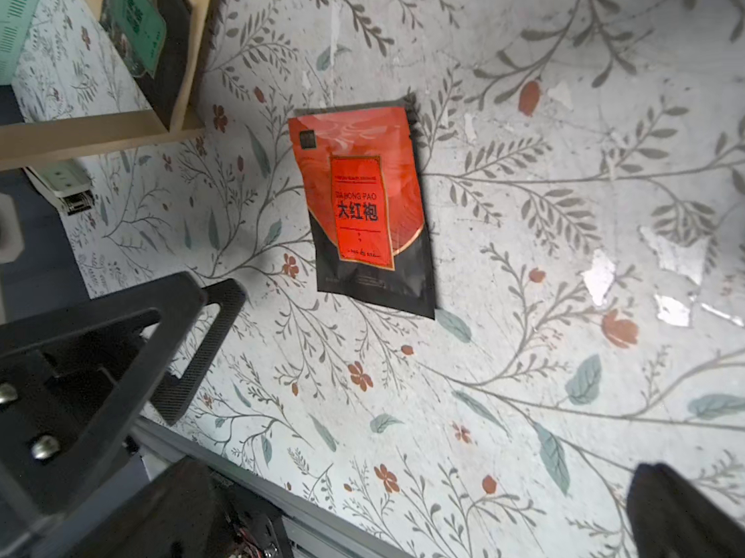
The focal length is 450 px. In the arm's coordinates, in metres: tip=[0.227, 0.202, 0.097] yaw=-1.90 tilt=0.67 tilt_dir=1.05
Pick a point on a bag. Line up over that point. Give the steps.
Bag: at (356, 158)
Where the gripper would land: (583, 308)
Offset right in the image ≈ -0.107 m
Offset up in the image ≈ 0.038 m
Image right, in the arm's axes = (cos(yaw), sin(yaw)) = (cos(-1.90), sin(-1.90)) = (-0.323, -0.946)
Image up, in the arm's axes = (-sin(yaw), cos(yaw)) = (0.946, -0.323)
Move = offset right × image right + offset up × image up = -0.107 × (-0.323, -0.946) + 0.038 × (0.946, -0.323) = (0.071, 0.089) m
Target = tip + move = (0.227, 0.202) + (0.071, 0.089) = (0.298, 0.291) m
Distance to move = √(0.071² + 0.089²) = 0.114 m
Lined up to begin with (within 0.02 m)? 0.114 ≥ 0.02, so no
